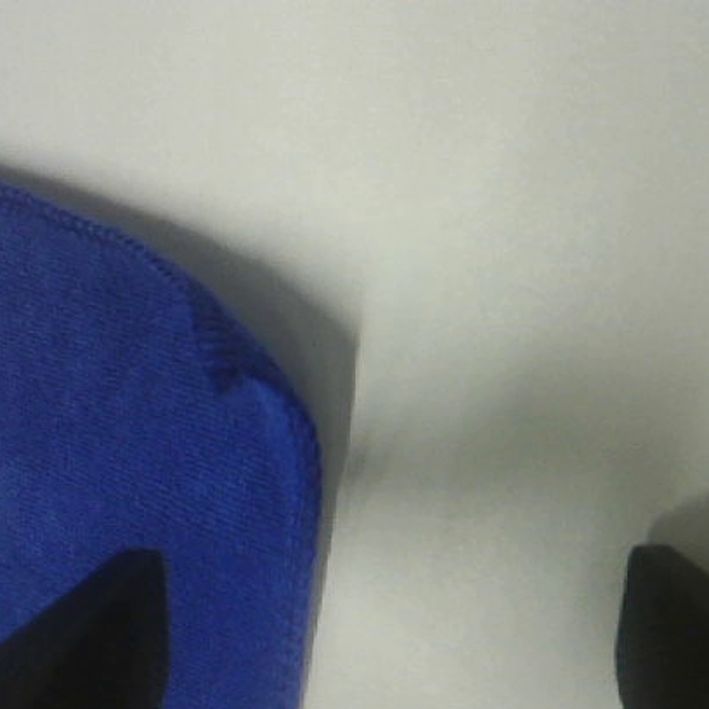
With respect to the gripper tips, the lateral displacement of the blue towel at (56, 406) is 6.7 centimetres to the left.
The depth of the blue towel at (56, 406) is 17.7 centimetres.
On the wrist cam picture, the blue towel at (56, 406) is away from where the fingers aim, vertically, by 0.5 centimetres up.
